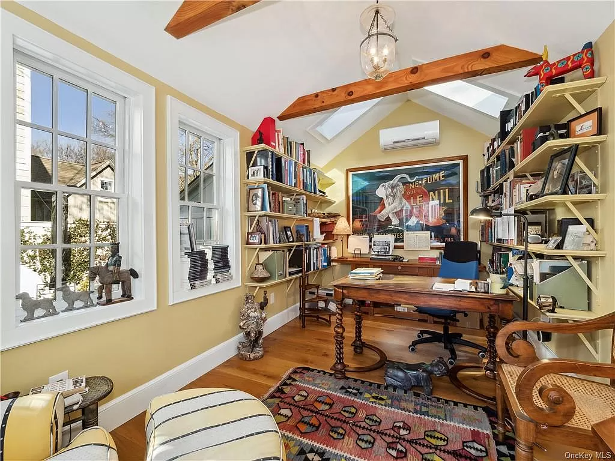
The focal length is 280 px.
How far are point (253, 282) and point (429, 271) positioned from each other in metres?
2.23

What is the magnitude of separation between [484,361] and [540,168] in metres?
1.69

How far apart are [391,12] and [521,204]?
1.62 m

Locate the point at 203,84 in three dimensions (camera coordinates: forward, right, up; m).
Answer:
(2.26, -0.85, 1.19)

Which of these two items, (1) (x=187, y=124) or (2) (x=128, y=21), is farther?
(1) (x=187, y=124)

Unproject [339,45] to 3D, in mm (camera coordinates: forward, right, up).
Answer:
(2453, 279, 1639)

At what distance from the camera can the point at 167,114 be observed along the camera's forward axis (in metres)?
2.07

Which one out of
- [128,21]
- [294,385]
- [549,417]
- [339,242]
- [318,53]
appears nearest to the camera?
[549,417]

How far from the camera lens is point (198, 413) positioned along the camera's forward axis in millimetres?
1191

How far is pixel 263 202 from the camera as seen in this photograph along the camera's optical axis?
2865 millimetres

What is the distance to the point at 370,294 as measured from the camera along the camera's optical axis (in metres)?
2.13

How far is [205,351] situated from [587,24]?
137 inches

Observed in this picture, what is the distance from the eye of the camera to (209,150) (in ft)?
8.70

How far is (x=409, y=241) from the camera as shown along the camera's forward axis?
4.00 meters

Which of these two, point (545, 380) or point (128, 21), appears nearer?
point (545, 380)

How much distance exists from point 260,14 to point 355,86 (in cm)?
119

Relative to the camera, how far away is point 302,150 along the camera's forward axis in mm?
3615

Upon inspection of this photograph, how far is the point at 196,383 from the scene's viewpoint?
2.18m

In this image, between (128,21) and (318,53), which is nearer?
(128,21)

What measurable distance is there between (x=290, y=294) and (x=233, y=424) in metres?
2.58

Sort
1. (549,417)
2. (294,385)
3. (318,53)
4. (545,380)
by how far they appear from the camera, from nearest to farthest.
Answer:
(549,417)
(545,380)
(294,385)
(318,53)

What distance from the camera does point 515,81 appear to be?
2.42 meters

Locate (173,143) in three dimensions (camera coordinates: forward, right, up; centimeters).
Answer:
(211, -102, 66)
